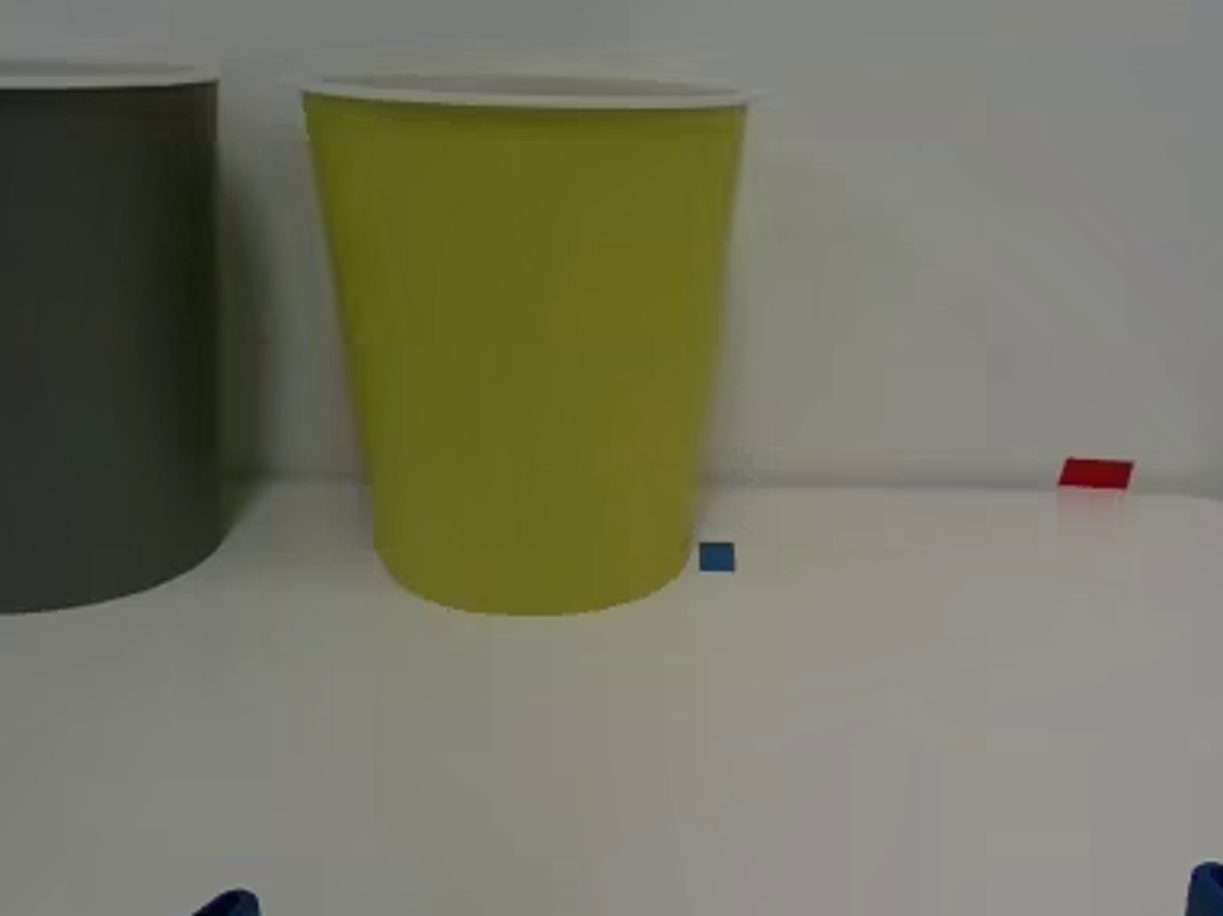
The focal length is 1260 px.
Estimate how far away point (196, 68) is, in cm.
60.4
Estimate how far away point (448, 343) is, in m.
0.525
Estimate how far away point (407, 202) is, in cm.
49.8
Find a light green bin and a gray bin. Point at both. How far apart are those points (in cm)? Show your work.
Light green bin: at (538, 343), depth ≈ 52.4 cm
Gray bin: at (81, 343), depth ≈ 52.4 cm
Difference across the image ≈ 19.3 cm
Depth difference = 52.4 − 52.4 = 0.0 cm
Distance = √(difference across the image² + depth difference²) = √(19.3² + 0.0²) = 19.3 cm
